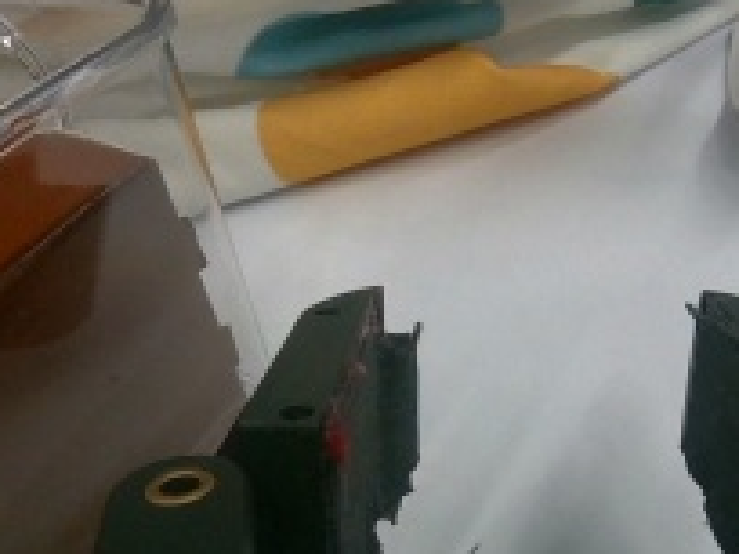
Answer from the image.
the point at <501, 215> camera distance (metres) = 0.18
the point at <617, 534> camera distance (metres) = 0.12
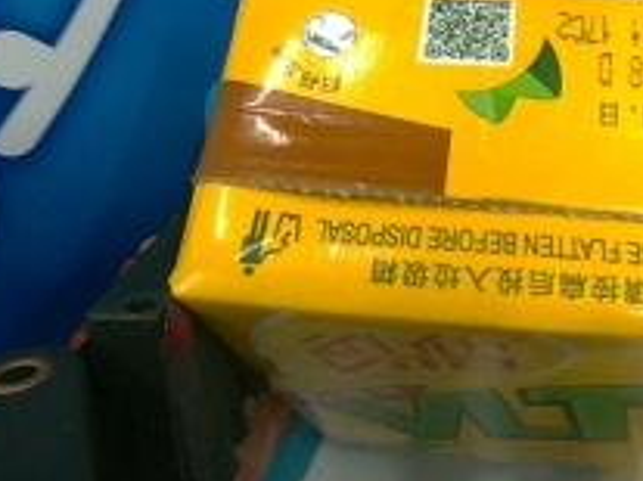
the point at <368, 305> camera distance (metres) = 0.07
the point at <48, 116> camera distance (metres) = 0.08
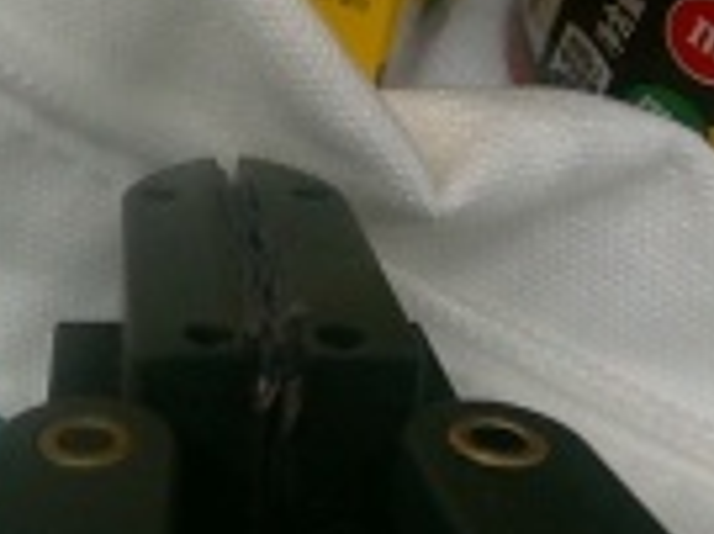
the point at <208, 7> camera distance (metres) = 0.08
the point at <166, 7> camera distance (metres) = 0.08
